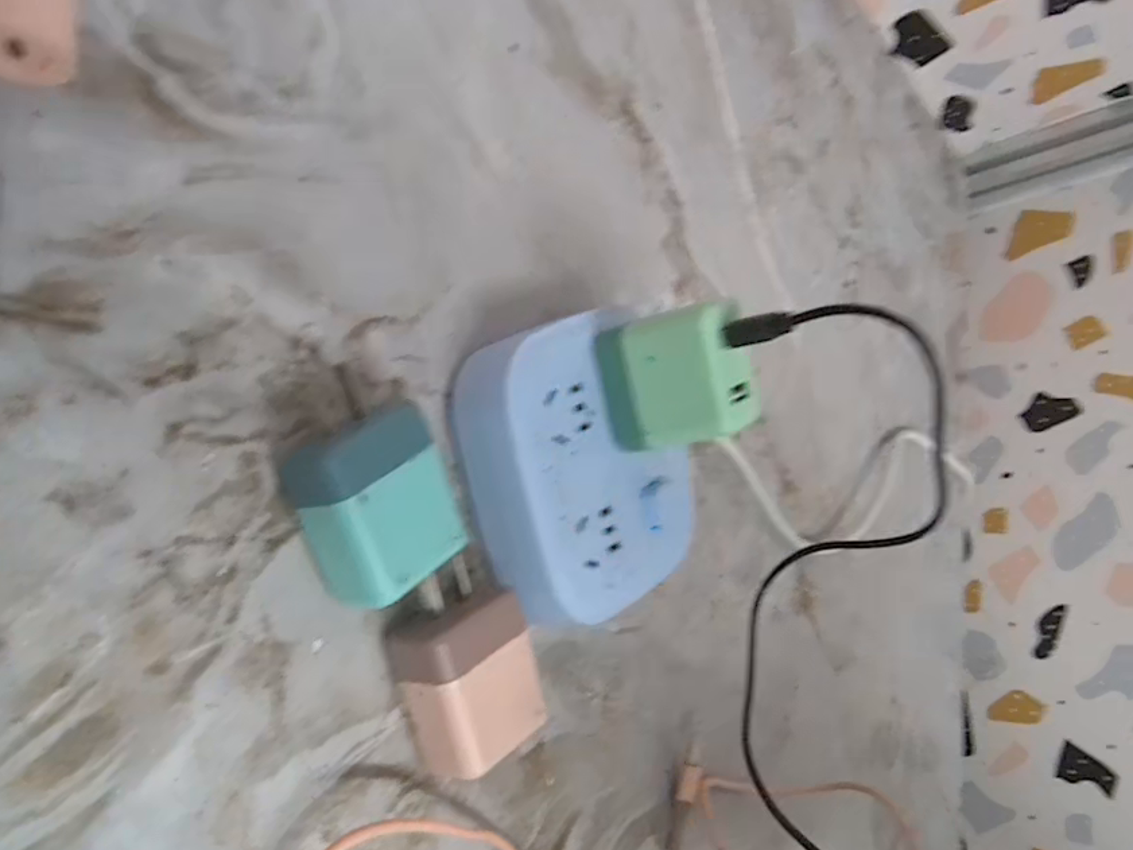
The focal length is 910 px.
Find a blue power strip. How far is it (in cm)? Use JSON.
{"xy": [579, 503], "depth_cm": 30.9}
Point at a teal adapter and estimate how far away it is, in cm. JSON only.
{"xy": [365, 486], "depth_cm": 24.5}
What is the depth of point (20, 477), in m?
0.21
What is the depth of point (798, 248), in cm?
51.0
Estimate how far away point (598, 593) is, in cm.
31.5
